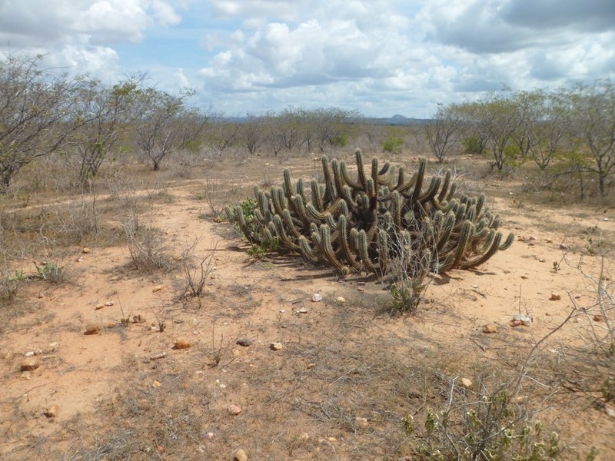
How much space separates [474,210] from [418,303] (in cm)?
221

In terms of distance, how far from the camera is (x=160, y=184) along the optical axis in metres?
13.0

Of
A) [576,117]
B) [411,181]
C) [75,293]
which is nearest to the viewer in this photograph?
[75,293]

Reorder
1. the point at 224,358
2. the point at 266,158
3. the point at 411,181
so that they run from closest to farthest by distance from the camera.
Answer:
the point at 224,358 → the point at 411,181 → the point at 266,158

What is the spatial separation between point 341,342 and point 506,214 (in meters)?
6.72

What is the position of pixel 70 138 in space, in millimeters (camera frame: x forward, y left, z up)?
(8250, 4267, 1653)

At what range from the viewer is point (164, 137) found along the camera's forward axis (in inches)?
685

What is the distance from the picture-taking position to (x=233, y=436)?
2.60m

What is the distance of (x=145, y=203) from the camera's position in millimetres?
9844

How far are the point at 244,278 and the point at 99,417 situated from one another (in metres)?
2.54

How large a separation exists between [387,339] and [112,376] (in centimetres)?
206

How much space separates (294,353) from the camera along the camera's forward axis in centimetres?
347

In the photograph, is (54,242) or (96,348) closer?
(96,348)

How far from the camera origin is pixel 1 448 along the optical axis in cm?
249

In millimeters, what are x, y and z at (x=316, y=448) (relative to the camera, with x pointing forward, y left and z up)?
(2514, -48, -1195)

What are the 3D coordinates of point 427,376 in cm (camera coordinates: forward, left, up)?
(308, -81, -98)

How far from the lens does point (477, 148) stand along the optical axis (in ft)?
71.6

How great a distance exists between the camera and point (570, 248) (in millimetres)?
6570

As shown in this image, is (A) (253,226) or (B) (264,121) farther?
(B) (264,121)

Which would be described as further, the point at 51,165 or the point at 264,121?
the point at 264,121

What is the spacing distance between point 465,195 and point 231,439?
462 cm

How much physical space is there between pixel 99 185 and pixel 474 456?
39.0ft

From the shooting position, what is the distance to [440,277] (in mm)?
5094
